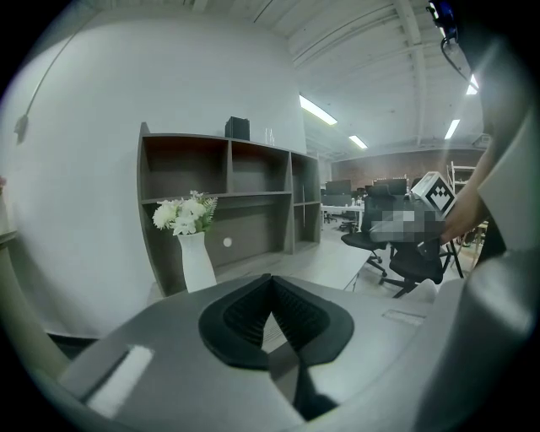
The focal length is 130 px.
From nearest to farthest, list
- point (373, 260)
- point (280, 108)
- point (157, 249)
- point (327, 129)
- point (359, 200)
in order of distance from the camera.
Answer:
point (157, 249) < point (280, 108) < point (373, 260) < point (359, 200) < point (327, 129)

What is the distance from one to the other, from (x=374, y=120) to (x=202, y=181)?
416.3 cm

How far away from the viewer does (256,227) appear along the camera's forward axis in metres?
0.70

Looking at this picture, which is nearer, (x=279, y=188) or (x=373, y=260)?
(x=279, y=188)

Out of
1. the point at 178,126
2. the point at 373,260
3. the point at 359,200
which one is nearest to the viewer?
the point at 178,126

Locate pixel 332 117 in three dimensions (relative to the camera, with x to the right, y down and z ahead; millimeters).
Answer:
(1186, -1838, 1912)

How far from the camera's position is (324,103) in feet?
6.61

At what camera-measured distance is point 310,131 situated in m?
3.14

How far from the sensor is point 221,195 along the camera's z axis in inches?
17.61

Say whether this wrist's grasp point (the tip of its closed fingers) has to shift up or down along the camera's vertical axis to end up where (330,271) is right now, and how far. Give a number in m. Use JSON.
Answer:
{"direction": "down", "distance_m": 0.191}

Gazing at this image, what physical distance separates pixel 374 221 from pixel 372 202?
0.30 meters

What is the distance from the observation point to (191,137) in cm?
37.1

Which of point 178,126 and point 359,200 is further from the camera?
point 359,200

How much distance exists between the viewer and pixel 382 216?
4.698 feet

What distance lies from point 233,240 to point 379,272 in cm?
193.4

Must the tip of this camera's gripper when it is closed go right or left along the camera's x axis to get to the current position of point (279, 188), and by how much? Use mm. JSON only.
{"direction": "right", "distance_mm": 47}

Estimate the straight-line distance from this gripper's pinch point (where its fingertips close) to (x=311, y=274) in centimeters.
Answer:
45.7

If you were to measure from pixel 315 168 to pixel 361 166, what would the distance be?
510.1cm

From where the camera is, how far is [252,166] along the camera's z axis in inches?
24.98

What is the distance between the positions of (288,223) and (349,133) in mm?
4273

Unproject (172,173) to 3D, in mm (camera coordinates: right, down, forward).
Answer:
(-396, -169, 430)

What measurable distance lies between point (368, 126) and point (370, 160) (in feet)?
5.82

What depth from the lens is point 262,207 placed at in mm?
709

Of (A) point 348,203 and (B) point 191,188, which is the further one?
(A) point 348,203

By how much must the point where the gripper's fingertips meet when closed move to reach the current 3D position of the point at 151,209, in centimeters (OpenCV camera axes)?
(-41.1, -7.1, 23.1)

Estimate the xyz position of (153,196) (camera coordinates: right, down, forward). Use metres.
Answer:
(-0.457, -0.073, 0.392)

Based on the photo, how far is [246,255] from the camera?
678mm
